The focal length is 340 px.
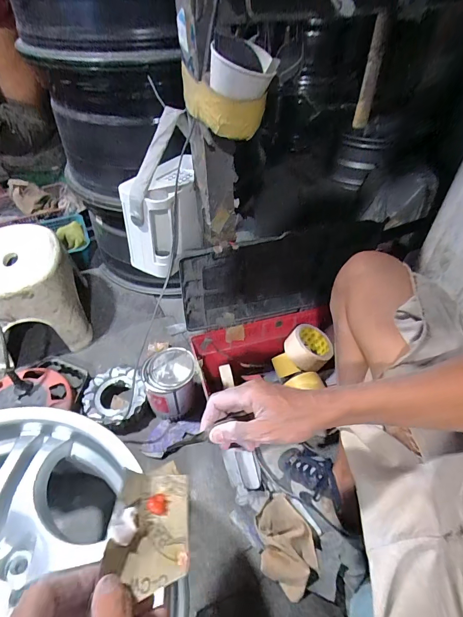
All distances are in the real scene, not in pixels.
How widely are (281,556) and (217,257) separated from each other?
0.51 m

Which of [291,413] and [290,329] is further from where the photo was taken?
[290,329]

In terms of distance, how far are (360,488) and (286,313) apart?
41.4 cm

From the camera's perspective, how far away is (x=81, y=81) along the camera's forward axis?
2.139 feet

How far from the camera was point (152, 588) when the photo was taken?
219mm

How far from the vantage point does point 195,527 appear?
0.61 metres

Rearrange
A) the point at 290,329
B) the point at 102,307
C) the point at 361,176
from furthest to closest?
the point at 361,176, the point at 102,307, the point at 290,329

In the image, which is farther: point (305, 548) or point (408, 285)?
point (305, 548)

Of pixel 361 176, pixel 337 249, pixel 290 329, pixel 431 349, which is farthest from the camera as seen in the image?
pixel 361 176

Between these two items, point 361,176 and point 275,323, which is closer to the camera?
point 275,323

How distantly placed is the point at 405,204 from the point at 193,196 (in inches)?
28.63

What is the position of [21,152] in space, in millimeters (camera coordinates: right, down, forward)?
(-754, -558, 1216)

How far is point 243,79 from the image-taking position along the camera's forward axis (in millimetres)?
406

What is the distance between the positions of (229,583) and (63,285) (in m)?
0.69

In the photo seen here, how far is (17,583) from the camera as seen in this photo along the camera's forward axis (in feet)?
1.32

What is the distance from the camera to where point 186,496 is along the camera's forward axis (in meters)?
0.28

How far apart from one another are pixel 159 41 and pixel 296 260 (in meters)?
0.46

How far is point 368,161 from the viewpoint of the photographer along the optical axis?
45.24 inches

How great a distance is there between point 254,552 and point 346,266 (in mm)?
504

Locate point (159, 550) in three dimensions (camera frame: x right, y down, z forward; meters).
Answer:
(-0.051, 0.172, 0.241)

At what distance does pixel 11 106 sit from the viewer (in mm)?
1115

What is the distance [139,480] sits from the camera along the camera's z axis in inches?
10.78

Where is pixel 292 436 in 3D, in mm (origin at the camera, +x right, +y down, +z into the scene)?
(64, 134, 356)
